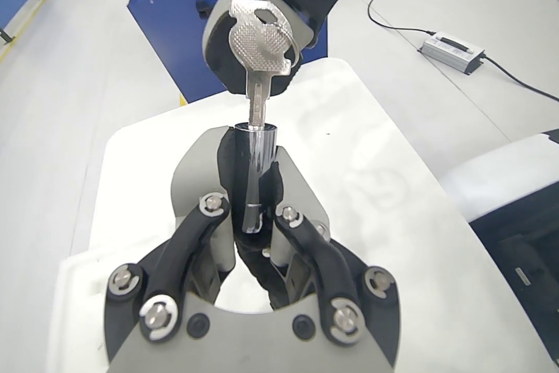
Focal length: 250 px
distance between the chrome lock cylinder at (257,178) and the keyhole at (257,126) = 2.4 centimeters
farther one between the grey power brick at (452,52) and the flat silver key at (260,38) = the grey power brick
the grey power brick at (452,52) physical width = 15.4 centimeters
the grey power brick at (452,52) actual length = 28.5 centimeters
Distance (the flat silver key at (260,38), the grey power brick at (452,52)) = 155.0 centimeters
